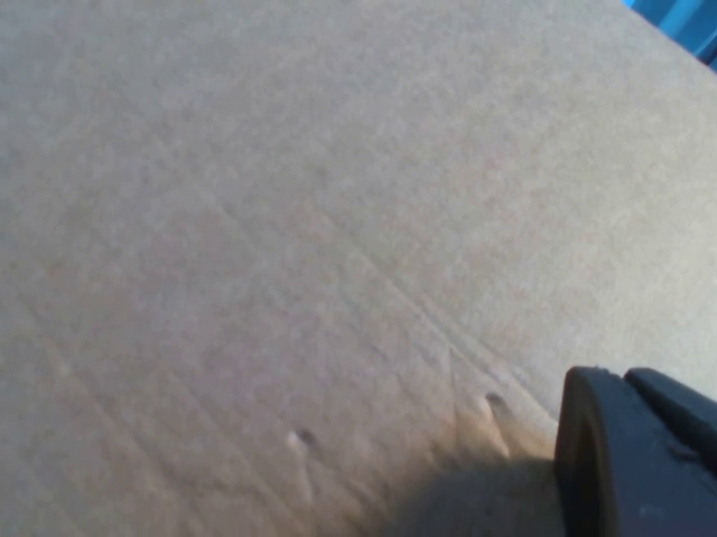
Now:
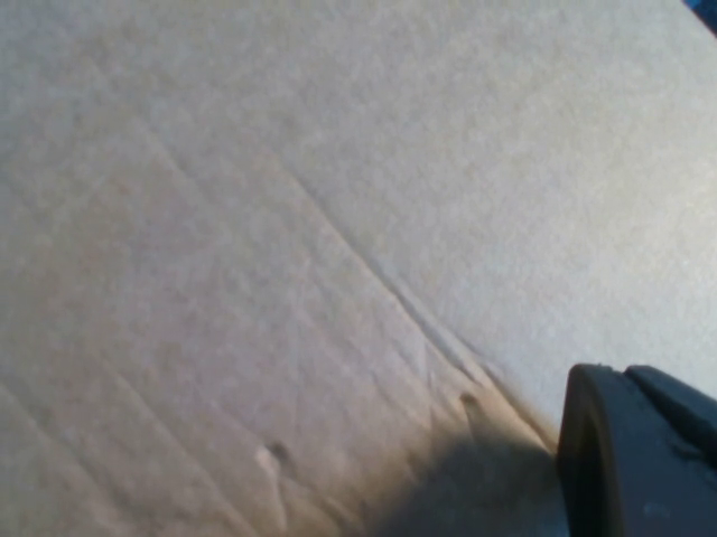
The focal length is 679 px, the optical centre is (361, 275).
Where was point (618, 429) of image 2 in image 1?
on the gripper
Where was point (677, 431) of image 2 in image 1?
on the gripper
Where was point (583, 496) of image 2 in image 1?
on the gripper
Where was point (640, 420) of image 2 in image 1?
on the gripper
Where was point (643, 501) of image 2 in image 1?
on the gripper
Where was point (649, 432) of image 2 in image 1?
on the gripper
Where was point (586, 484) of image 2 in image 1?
on the gripper
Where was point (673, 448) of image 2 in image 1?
on the gripper
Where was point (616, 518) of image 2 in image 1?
on the gripper
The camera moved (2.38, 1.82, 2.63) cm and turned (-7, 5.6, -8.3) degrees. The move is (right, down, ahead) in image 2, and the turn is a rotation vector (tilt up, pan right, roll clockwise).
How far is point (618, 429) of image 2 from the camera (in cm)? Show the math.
Same point in image 1: it moves with the camera, so can't triangulate
Depth by eye ≈ 9.2 cm
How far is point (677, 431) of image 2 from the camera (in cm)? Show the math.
Same point in image 1: it moves with the camera, so can't triangulate
Depth by eye ≈ 9.3 cm
